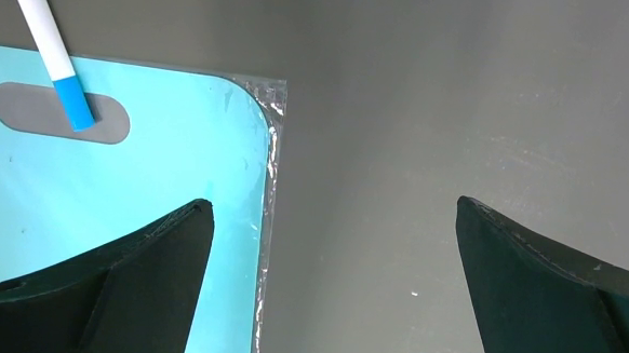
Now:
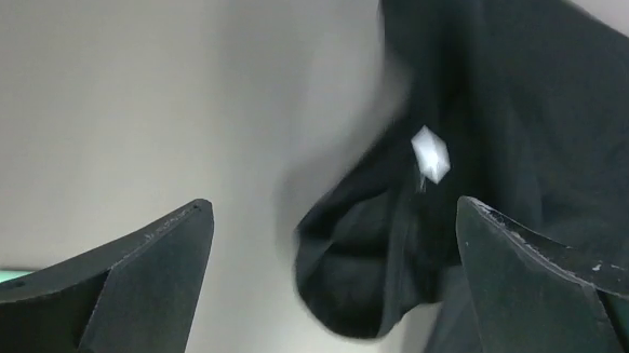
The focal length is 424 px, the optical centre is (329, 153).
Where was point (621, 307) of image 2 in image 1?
on the gripper
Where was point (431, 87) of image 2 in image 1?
out of view
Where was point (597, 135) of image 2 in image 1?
out of view
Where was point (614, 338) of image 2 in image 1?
on the gripper
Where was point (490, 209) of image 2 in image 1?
on the gripper
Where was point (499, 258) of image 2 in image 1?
on the gripper
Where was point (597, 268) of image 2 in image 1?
on the gripper
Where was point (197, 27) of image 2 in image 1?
out of view
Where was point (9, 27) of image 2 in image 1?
out of view
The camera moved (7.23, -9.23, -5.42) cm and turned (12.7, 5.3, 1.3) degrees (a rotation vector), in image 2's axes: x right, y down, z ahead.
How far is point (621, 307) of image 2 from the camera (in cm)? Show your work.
Match in image 1: it moves with the camera, so can't triangulate
Depth by eye ≈ 6.2 cm
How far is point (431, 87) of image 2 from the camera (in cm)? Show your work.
Match in image 1: out of view, so can't triangulate
Depth by eye ≈ 27.4 cm
